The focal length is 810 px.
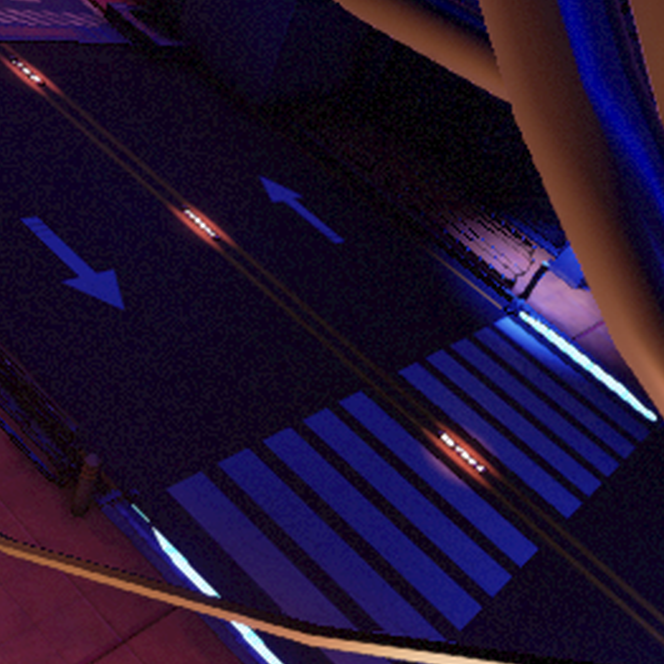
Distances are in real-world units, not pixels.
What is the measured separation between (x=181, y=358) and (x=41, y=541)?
4.86m

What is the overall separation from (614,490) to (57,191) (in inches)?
520

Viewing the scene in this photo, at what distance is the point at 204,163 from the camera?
20.9m

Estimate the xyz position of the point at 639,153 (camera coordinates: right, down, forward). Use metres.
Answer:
(0.28, -0.16, 0.74)

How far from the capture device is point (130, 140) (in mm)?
20413

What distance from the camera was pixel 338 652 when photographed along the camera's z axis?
11.1 meters

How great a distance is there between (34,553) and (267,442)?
12.1 meters

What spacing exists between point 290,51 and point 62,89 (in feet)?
21.3

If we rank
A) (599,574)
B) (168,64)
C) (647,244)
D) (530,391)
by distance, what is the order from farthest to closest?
(168,64) > (530,391) > (599,574) > (647,244)

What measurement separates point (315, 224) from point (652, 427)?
31.7 ft

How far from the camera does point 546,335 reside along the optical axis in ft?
67.4

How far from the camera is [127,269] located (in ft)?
53.5

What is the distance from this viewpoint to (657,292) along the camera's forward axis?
2.41 ft

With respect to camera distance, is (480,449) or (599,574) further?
(480,449)

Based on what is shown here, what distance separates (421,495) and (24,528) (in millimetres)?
6701

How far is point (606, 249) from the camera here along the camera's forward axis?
29.5 inches

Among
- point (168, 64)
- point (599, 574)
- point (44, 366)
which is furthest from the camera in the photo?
point (168, 64)

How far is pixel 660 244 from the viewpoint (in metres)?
0.73

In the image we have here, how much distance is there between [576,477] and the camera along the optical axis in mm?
16393

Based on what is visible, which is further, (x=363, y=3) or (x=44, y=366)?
(x=44, y=366)

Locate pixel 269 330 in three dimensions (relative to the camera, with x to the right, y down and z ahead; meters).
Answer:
(-1.20, 0.05, 16.45)

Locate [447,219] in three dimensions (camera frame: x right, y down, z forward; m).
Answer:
(3.37, -3.12, 23.48)

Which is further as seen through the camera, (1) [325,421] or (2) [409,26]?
(1) [325,421]
